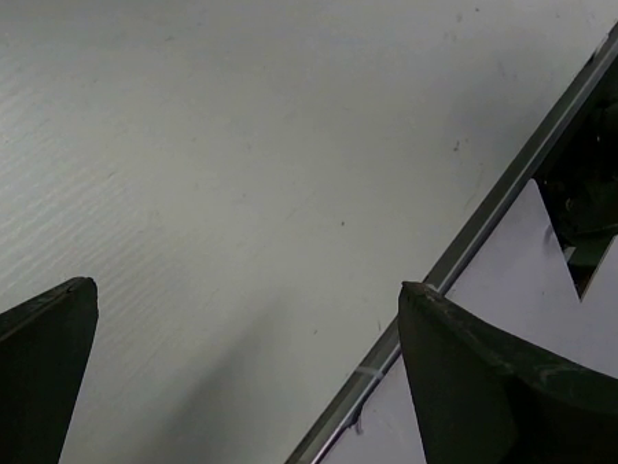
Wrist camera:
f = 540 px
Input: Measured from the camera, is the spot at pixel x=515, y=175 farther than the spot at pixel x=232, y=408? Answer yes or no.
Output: yes
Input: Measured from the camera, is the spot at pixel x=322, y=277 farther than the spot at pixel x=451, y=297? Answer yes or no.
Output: no
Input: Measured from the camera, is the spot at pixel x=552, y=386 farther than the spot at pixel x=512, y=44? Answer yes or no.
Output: no
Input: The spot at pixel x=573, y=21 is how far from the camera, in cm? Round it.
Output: 45 cm
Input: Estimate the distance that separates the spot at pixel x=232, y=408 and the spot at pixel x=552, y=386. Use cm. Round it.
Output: 20 cm
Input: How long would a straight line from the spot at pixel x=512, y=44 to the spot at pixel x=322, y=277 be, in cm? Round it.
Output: 24 cm
